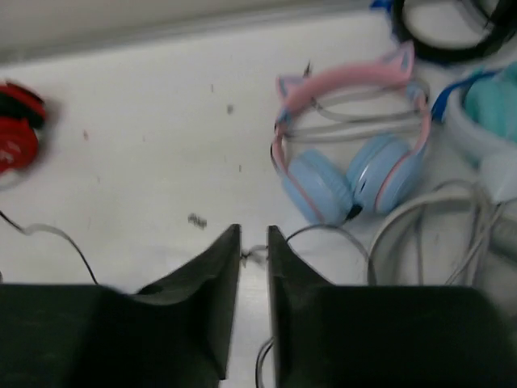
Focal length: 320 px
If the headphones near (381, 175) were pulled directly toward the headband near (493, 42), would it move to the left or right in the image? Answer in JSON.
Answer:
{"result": "right"}
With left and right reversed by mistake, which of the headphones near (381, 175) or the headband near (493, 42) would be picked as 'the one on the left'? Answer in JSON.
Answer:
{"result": "the headband"}
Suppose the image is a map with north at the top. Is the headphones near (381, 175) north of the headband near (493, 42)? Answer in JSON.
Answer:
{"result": "no"}
